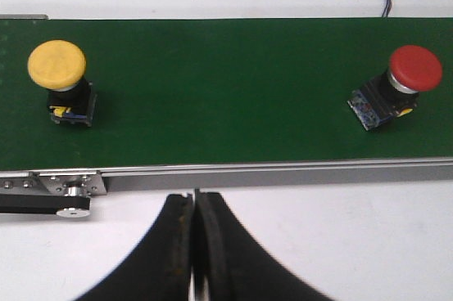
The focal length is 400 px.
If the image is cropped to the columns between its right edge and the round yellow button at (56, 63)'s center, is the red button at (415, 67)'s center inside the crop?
yes

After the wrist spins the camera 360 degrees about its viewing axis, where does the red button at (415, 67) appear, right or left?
right

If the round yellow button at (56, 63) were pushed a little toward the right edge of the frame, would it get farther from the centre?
no

